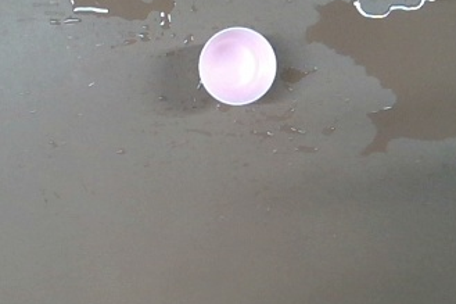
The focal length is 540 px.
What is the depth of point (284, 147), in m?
0.63
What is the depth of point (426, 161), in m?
0.63
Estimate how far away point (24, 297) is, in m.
0.68
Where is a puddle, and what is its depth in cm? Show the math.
Position in the image: (448, 65)
Edge pixels: (409, 12), (431, 139)
Apparent size = sqrt((431 - 409)^2 + (139 - 12)^2) = 129 px
Physical size: about 14.8 cm
Distance = focal length * physical size / apparent size = 540 * 14.8 / 129 = 62.0 cm
